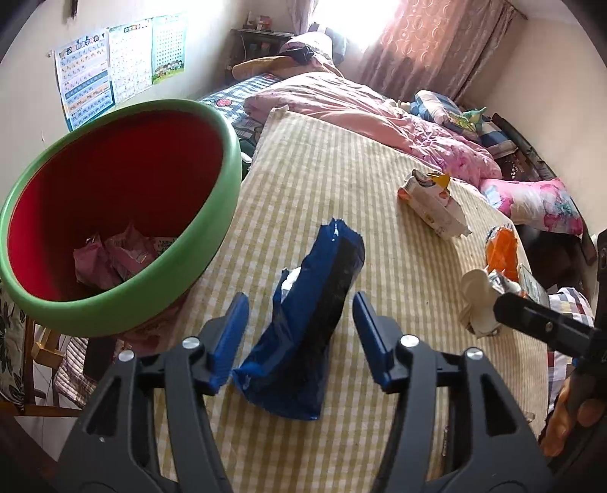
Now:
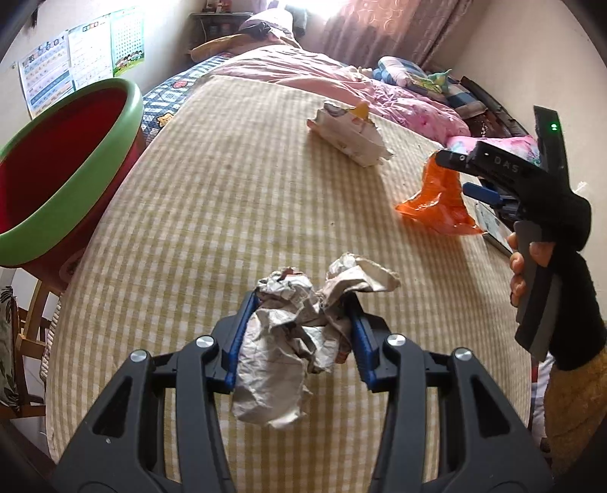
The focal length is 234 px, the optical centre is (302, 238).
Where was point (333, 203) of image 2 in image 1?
[426, 281]
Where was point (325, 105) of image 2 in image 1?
[414, 172]
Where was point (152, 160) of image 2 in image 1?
[250, 219]
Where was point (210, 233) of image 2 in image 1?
hidden
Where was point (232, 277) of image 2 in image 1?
[356, 361]
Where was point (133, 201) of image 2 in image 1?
[237, 271]
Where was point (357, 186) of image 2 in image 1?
[441, 261]
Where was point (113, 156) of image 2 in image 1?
[221, 221]
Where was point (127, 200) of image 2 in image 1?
[228, 269]
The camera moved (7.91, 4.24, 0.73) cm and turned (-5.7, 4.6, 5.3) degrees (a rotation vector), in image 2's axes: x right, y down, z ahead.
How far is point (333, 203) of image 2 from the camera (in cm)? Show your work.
Match in image 1: (426, 281)
Lens distortion: too large to triangulate
Depth by eye: about 20.8 cm
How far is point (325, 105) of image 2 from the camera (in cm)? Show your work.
Match in image 1: (414, 172)
Lens distortion: too large to triangulate
Depth by eye: about 24.9 cm
